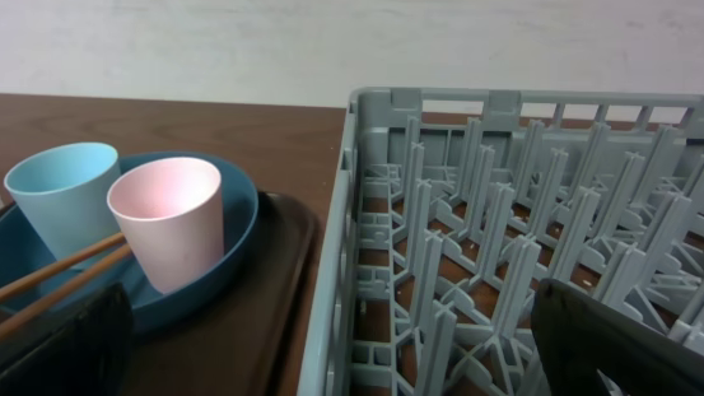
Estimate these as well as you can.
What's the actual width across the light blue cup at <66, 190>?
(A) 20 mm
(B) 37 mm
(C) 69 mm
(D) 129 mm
C
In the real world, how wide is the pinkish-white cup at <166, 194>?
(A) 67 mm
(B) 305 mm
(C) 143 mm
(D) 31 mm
A
